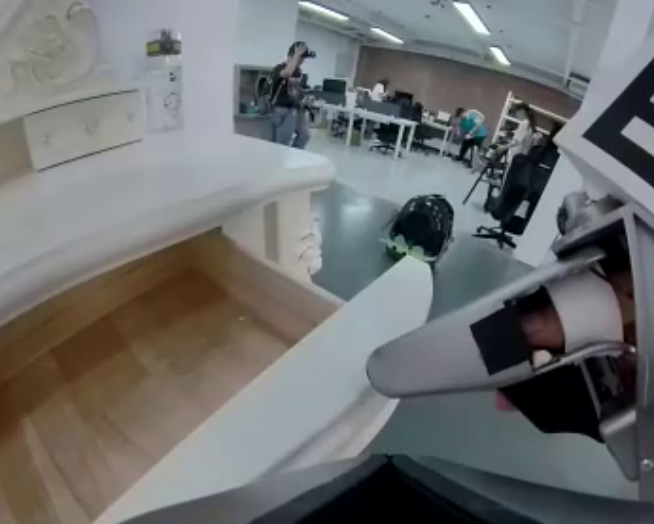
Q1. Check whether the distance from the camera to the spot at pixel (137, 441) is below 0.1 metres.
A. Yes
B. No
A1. B

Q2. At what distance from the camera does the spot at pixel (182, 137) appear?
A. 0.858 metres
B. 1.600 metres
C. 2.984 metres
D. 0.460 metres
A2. D

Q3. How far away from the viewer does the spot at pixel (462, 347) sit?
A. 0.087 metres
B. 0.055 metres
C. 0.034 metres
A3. A

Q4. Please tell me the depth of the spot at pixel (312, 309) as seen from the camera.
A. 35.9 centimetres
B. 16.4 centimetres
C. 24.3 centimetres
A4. C

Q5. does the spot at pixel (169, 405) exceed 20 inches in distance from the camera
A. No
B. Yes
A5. A

